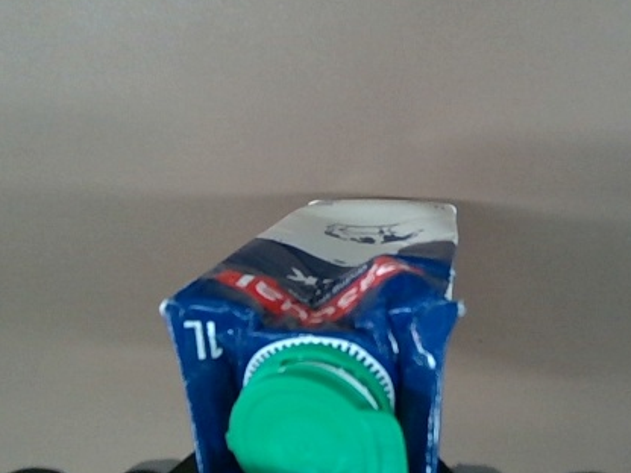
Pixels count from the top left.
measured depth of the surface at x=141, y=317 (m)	0.364
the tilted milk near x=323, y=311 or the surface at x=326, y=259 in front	tilted milk near x=323, y=311
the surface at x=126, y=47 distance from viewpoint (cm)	31.5
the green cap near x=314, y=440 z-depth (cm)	9.3
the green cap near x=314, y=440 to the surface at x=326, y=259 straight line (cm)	5.7
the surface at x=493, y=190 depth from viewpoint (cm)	31.0
